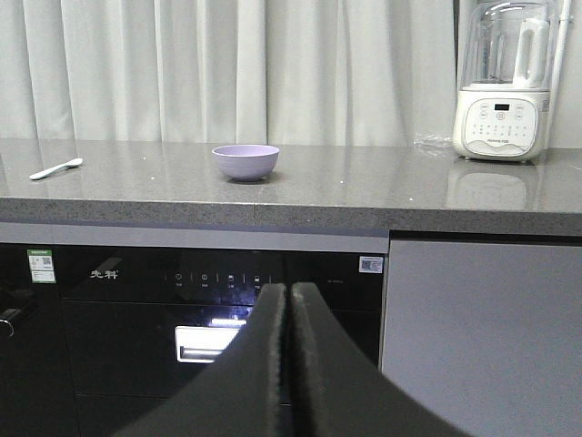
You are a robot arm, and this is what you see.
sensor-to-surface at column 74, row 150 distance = 122 centimetres
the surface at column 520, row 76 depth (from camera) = 105 centimetres
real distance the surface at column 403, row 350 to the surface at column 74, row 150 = 97 centimetres
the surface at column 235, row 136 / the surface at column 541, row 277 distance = 91 centimetres
